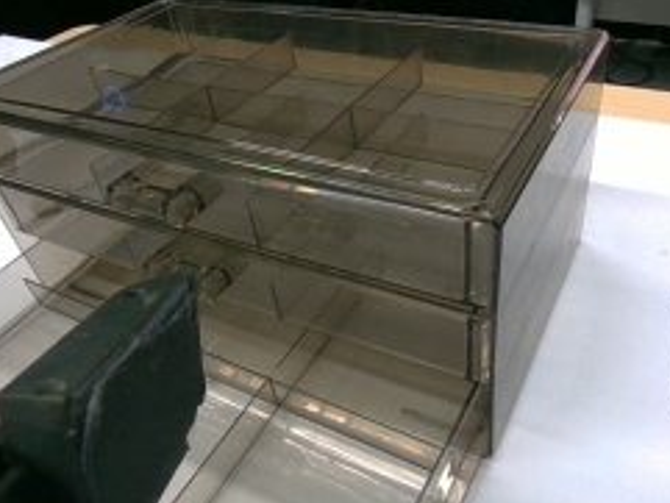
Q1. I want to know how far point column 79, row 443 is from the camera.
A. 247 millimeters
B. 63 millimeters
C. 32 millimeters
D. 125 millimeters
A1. B

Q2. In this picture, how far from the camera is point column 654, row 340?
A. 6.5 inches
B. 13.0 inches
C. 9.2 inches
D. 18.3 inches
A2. C

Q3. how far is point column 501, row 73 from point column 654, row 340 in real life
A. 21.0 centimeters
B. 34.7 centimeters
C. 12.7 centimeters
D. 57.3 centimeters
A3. C

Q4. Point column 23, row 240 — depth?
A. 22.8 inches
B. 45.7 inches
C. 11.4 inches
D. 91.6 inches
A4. C

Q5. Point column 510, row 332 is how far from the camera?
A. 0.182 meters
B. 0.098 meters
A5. A

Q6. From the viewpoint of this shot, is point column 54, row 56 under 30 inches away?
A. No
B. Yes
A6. B

